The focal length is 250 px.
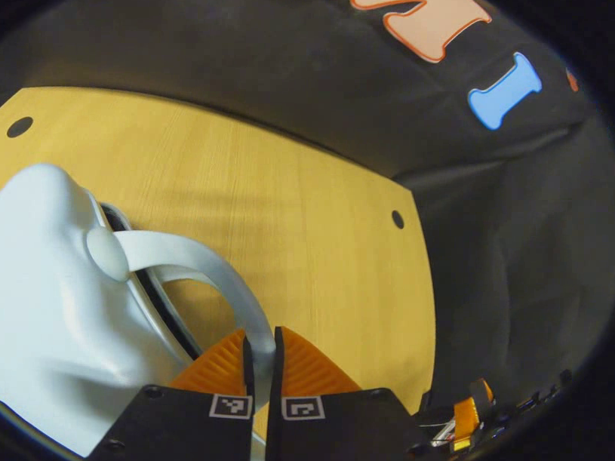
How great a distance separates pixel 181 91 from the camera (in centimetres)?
31.9

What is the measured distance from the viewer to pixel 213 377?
0.261 ft

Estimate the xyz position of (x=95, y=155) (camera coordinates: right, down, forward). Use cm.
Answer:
(-30.3, -13.0, 23.5)

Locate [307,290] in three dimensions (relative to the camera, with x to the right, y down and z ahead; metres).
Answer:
(0.002, 0.109, 0.374)

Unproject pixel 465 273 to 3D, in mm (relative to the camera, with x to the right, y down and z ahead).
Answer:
(544, 158, 680)

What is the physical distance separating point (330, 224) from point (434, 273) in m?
0.512

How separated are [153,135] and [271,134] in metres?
0.234

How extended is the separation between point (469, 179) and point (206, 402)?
0.764 metres

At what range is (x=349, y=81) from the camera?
33.1 centimetres

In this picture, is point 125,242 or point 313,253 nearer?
point 125,242

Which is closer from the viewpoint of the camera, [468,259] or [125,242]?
[125,242]

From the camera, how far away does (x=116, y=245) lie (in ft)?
0.370

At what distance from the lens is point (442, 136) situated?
0.463 meters

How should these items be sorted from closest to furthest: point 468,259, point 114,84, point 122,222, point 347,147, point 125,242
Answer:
1. point 125,242
2. point 122,222
3. point 114,84
4. point 347,147
5. point 468,259

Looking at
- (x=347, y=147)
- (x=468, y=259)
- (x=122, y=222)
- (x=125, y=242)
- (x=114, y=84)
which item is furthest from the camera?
(x=468, y=259)

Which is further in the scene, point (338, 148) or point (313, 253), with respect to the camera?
point (338, 148)

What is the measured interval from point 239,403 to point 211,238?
280 mm

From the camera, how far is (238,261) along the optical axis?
12.71 inches

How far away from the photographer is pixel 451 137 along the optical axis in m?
0.466

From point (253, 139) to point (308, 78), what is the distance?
171 mm

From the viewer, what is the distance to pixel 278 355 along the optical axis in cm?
10.5

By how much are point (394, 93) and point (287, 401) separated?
0.482 metres

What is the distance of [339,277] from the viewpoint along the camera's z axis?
42.3cm
